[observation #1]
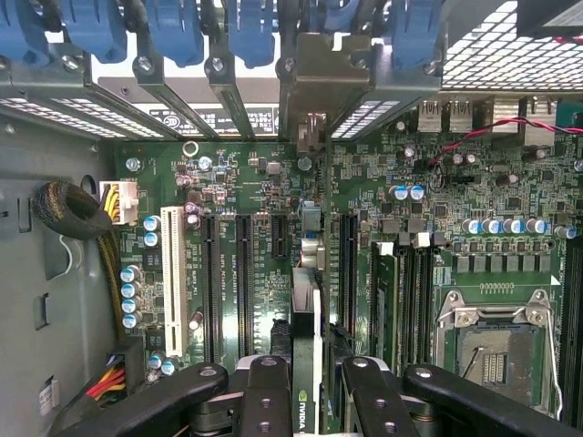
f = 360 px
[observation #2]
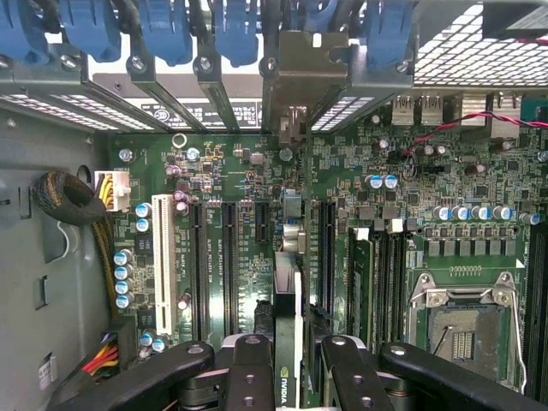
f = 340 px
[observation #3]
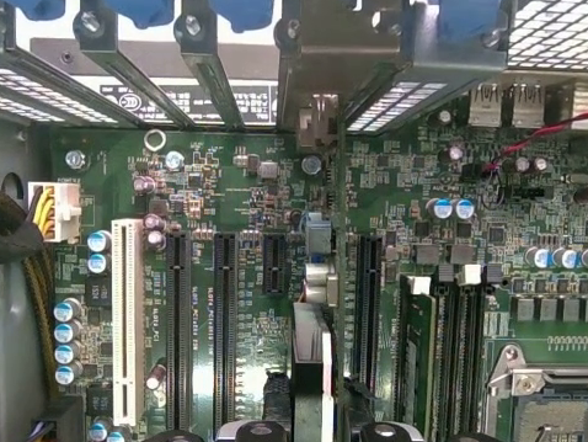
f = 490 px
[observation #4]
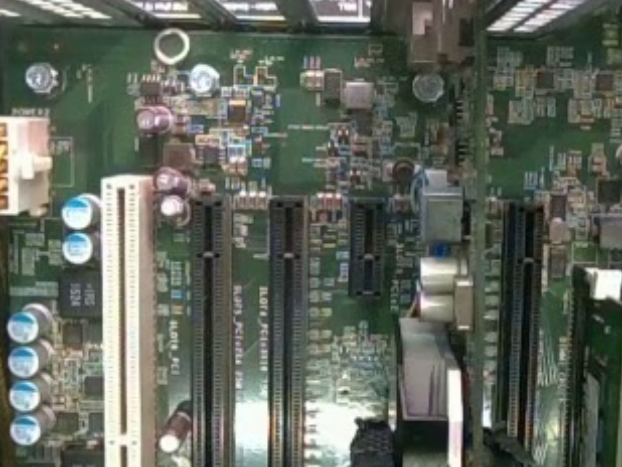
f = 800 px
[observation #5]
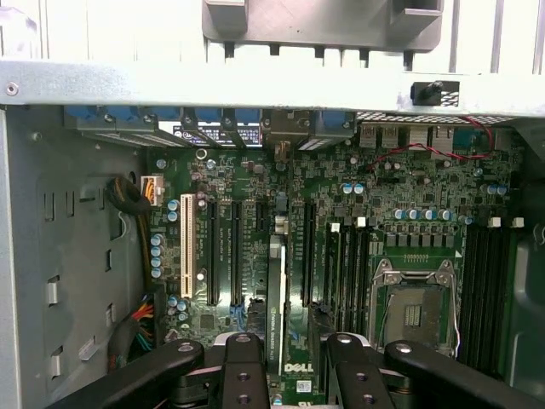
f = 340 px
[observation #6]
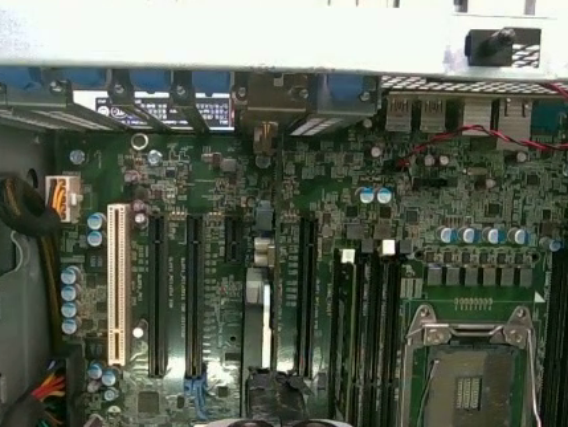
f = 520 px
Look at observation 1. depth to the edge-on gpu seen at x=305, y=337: 13 cm.
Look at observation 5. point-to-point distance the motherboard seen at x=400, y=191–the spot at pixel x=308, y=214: 8 cm.
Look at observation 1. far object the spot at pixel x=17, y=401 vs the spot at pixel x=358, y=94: The spot at pixel x=17, y=401.
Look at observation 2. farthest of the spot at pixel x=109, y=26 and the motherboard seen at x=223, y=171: The motherboard seen at x=223, y=171.
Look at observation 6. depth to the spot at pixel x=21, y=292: 25 cm.
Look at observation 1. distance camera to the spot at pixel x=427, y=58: 10 cm.
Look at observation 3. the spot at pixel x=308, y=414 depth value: 13 cm.
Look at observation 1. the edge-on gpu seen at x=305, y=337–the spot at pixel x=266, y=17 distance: 10 cm.
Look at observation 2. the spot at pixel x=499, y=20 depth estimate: 8 cm.
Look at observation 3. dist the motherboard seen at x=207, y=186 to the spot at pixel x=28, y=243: 7 cm.
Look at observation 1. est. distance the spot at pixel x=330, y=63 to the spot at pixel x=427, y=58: 3 cm.
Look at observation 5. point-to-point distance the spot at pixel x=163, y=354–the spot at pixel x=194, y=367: 1 cm.
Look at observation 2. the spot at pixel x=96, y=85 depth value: 11 cm.
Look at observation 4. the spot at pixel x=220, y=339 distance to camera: 22 cm.
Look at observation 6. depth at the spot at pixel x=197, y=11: 13 cm.
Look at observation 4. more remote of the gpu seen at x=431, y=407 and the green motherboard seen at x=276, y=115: The green motherboard.
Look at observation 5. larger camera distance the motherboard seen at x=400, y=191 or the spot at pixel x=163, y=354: The motherboard seen at x=400, y=191.
